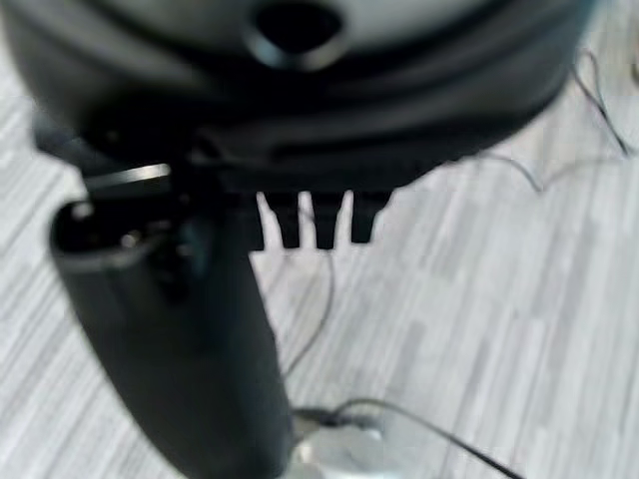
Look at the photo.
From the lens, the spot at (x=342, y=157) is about 2.4 inches away.
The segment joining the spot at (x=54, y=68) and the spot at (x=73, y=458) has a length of 33.3 inches.
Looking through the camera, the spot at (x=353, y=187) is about 2.8 inches away.
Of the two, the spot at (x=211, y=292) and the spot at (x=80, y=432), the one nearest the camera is the spot at (x=211, y=292).
